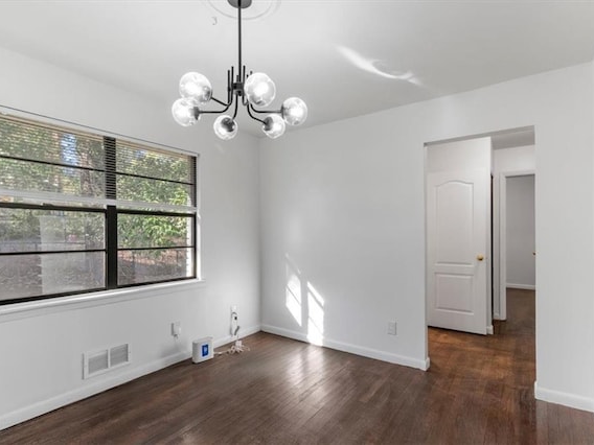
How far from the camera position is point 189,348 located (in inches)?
144

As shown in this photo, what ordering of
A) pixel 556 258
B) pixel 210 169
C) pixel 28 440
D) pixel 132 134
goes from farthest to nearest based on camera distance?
1. pixel 210 169
2. pixel 132 134
3. pixel 556 258
4. pixel 28 440

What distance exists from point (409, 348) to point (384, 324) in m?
0.32

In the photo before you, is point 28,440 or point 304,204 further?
point 304,204

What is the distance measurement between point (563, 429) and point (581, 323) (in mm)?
777

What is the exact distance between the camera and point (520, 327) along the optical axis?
4677mm

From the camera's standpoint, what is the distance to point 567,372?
263cm

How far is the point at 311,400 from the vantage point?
2.73 metres

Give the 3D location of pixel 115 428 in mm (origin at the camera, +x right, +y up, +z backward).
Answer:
(-1243, -1416, -2366)

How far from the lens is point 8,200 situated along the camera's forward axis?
249 cm

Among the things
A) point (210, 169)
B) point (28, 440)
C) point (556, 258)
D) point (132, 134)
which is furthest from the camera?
point (210, 169)

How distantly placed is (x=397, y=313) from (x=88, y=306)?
2816 mm

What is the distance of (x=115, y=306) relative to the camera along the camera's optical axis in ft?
9.89

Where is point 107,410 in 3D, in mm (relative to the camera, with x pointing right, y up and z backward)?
(-1432, -1417, -2605)

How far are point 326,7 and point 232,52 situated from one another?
799mm

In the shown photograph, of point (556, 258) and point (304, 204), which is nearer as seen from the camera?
point (556, 258)

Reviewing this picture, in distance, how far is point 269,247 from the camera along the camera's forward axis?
4.54 m

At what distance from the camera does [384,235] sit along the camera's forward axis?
11.7 feet

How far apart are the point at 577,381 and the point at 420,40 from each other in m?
2.76

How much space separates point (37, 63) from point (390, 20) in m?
2.57

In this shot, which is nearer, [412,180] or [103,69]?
[103,69]

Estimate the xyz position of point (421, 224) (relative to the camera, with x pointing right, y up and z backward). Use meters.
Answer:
(1.22, -0.02, -3.34)

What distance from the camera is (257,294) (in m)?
4.58
